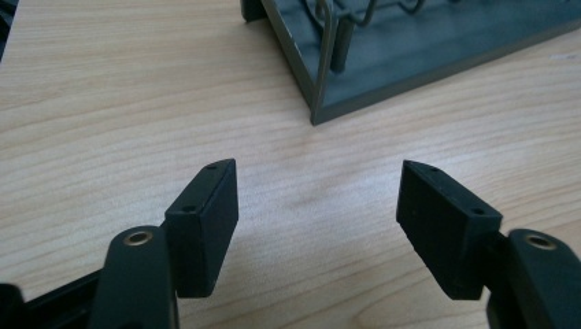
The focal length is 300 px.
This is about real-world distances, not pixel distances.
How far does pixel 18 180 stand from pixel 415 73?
0.634ft

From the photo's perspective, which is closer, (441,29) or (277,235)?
(277,235)

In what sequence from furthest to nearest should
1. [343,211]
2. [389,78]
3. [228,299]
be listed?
[389,78] > [343,211] > [228,299]

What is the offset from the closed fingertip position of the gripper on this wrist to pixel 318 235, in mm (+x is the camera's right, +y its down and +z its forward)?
(2, 22, 11)

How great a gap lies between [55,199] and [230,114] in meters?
0.083

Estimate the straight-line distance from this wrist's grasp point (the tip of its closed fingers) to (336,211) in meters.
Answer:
0.023

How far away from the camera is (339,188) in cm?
13.6

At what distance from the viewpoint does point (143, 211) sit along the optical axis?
123 mm

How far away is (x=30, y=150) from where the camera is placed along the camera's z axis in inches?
5.21

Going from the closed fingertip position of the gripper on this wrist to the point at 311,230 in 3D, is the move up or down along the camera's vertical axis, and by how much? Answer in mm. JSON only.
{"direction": "down", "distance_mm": 20}

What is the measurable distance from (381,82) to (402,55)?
23 mm

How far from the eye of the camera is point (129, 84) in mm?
156

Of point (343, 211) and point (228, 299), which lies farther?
point (343, 211)

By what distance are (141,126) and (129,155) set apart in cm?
1.6

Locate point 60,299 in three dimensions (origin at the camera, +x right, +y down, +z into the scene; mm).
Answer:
(-46, 27, 59)

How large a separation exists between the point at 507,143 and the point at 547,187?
0.027 meters

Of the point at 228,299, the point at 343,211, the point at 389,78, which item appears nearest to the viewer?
the point at 228,299

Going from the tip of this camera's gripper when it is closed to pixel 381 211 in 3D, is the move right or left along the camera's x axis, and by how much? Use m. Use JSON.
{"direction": "right", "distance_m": 0.031}

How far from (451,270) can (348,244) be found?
0.054 metres

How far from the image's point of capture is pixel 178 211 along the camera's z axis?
6.8 cm

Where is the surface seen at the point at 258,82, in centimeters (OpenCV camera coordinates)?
(-1.8, -4.5, 16.4)

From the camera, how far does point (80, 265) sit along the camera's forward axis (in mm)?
111

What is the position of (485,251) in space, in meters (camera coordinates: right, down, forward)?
(0.045, 0.020, 0.068)

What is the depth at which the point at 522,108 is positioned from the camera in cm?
17.0

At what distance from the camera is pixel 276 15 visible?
15.1 centimetres

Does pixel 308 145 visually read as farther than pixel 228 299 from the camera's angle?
Yes

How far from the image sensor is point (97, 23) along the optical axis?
17.8cm
